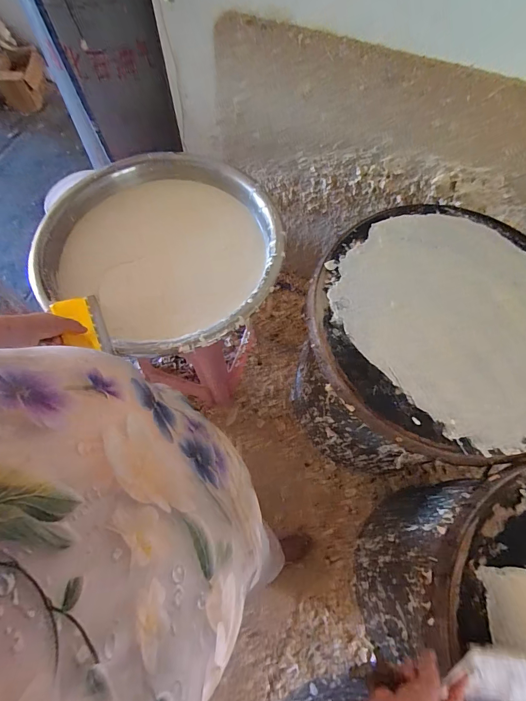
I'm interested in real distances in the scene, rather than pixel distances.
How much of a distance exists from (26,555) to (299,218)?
133.3 centimetres

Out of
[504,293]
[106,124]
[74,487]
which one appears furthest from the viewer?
[106,124]

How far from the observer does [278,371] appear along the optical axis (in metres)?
1.472

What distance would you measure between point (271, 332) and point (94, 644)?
136.7 cm

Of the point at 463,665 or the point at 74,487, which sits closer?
the point at 74,487

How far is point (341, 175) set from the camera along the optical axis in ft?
3.733

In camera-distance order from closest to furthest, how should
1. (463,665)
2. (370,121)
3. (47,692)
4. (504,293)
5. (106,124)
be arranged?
1. (47,692)
2. (463,665)
3. (504,293)
4. (370,121)
5. (106,124)

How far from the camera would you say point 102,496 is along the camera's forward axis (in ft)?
0.775

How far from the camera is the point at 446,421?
68.6 centimetres

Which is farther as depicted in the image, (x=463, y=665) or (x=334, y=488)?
(x=334, y=488)

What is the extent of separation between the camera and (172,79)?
1.061 meters

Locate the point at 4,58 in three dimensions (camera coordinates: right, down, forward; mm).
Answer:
(-1196, -1351, 1706)

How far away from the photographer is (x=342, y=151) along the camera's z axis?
107.1 centimetres

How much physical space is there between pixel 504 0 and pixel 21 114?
1959 millimetres

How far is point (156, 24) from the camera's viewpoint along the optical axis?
0.909 metres

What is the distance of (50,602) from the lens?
17.8 cm

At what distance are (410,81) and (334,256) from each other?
0.459 meters

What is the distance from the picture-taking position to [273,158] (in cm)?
116.7

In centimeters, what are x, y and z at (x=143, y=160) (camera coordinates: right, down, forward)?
(-30.6, -48.7, 94.3)

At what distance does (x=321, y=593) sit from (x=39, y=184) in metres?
2.024

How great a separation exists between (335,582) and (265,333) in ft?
2.981

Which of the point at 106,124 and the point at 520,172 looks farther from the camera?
the point at 106,124

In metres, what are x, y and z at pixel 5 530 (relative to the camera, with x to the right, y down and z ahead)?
(-0.127, 0.089, 0.182)
